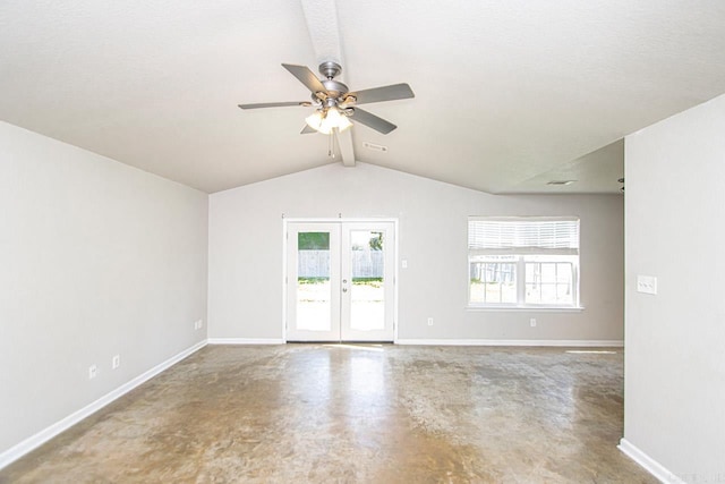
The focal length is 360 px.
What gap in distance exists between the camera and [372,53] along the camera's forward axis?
2256mm

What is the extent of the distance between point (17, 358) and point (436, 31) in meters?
3.46

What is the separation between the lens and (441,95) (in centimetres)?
270

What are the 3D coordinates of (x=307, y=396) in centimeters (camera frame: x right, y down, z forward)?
(-55, 155, 364)

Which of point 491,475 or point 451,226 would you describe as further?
point 451,226

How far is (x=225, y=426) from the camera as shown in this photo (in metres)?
3.01

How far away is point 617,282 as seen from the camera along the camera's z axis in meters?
5.66

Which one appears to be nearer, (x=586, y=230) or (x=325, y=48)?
(x=325, y=48)

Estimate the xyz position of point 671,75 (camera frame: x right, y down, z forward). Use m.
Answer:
(1.59, -0.86, 1.86)

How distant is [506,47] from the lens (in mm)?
1899

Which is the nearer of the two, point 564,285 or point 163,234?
point 163,234

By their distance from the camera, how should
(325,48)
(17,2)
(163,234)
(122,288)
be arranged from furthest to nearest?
(163,234) > (122,288) > (325,48) > (17,2)

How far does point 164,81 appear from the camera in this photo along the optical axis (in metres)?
2.28

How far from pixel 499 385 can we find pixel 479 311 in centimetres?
178

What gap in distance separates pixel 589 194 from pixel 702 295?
13.1 feet

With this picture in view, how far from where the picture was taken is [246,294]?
5645mm

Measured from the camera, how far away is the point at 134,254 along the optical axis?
386cm

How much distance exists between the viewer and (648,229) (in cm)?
251

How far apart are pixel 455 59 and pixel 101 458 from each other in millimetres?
3565

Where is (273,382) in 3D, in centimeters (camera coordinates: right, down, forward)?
(-99, 156, 400)

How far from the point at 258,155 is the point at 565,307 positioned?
16.7 ft

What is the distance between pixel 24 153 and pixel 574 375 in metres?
5.70

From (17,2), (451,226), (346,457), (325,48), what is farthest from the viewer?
(451,226)
